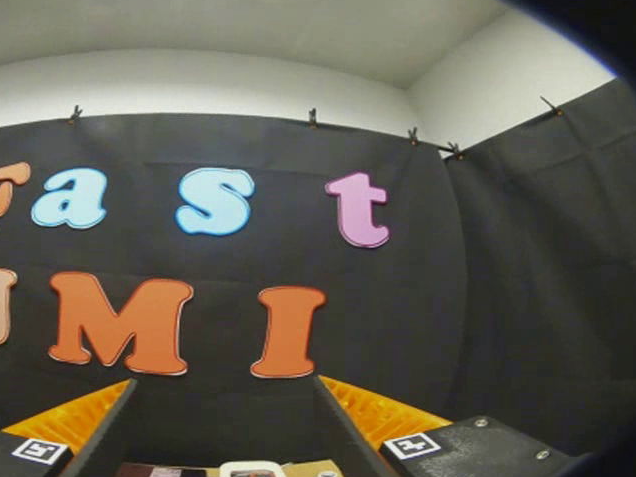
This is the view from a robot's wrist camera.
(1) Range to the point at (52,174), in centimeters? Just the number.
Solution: 69.1
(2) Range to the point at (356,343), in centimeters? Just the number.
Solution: 84.7
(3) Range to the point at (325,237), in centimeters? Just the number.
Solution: 89.7
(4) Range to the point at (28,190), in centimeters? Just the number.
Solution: 65.6
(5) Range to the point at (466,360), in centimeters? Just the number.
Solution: 97.3
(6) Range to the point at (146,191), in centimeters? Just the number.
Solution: 76.4
